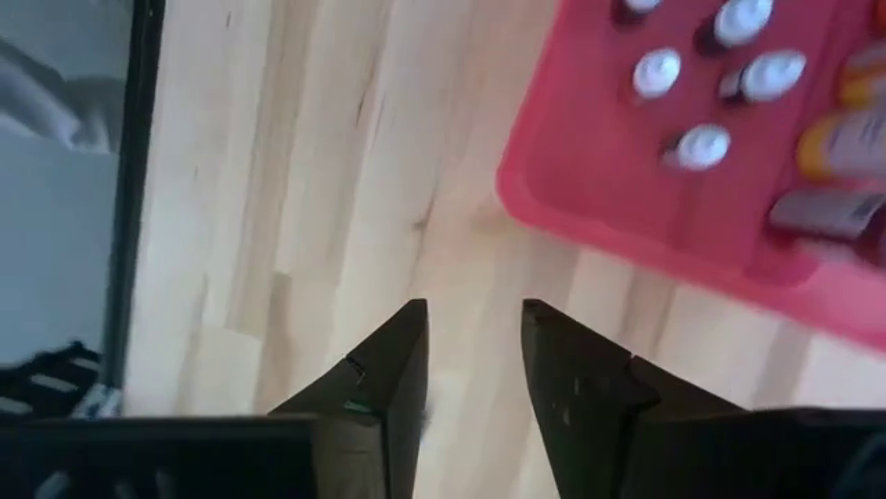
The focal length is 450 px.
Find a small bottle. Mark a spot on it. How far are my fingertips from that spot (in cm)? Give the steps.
Where the fingertips would meet: pixel (484, 325), depth: about 10.9 cm
Small bottle: pixel (762, 82), depth: about 19.5 cm
Ahead = object depth - fingertip depth = 19.5 - 10.9 = 8.6 cm
Right of the fingertips: about 13.0 cm
Down from the fingertips: about -9.1 cm
Total distance = sqrt(ahead^2 + right^2 + down^2) = sqrt(8.6^2 + 13.0^2 + (-9.1)^2) = 18.0 cm
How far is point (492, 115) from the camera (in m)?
0.251
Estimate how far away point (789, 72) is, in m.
0.184
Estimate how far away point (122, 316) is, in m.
0.305
